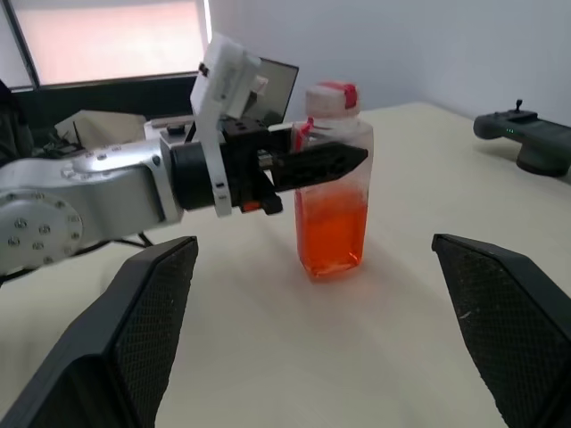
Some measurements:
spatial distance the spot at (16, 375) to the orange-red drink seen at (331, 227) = 10.3 inches.
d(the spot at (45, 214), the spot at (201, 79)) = 5.0 inches.
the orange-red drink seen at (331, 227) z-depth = 11.8 inches.
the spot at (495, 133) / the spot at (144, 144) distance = 20.3 inches.
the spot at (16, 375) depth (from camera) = 9.9 inches.
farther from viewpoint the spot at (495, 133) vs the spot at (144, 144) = The spot at (495, 133).
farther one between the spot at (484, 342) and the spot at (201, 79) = The spot at (201, 79).
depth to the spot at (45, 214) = 8.1 inches.
